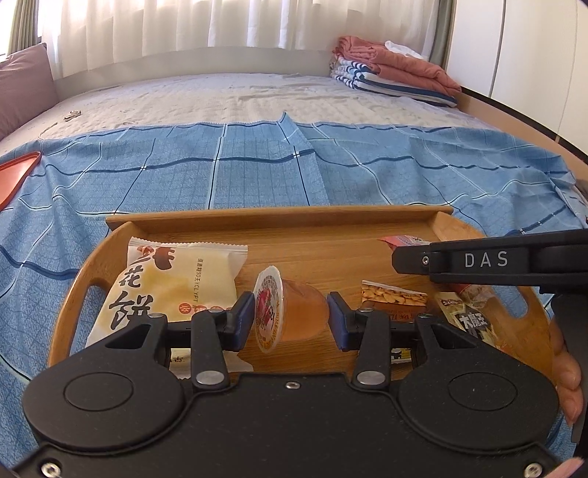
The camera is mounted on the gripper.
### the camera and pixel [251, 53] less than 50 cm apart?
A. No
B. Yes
A

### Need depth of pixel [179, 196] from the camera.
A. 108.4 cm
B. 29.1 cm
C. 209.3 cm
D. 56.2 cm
B

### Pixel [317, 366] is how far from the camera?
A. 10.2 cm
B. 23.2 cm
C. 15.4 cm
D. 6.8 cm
C

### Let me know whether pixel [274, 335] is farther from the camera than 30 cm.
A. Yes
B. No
B

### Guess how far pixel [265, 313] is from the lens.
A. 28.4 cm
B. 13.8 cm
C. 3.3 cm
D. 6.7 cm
B

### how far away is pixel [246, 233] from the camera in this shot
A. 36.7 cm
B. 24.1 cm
B

